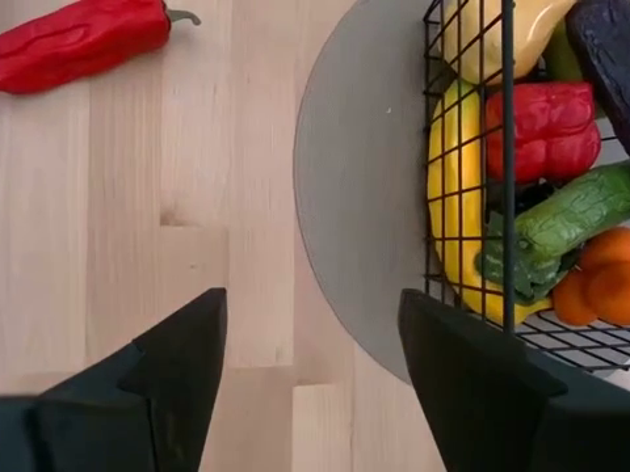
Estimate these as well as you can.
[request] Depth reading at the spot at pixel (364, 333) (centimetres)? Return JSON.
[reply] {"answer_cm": 32.3}
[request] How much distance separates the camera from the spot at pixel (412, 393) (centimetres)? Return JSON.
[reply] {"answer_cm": 34.1}
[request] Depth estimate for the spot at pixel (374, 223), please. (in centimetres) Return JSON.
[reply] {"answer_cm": 32.5}
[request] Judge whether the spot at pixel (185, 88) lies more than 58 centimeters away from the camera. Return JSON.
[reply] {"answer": false}
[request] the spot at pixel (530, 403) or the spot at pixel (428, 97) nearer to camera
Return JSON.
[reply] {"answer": "spot at pixel (530, 403)"}
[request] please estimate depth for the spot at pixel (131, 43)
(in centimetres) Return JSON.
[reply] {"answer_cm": 25.6}
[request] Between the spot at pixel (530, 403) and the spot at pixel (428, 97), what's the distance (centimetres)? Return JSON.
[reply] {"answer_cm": 31.3}
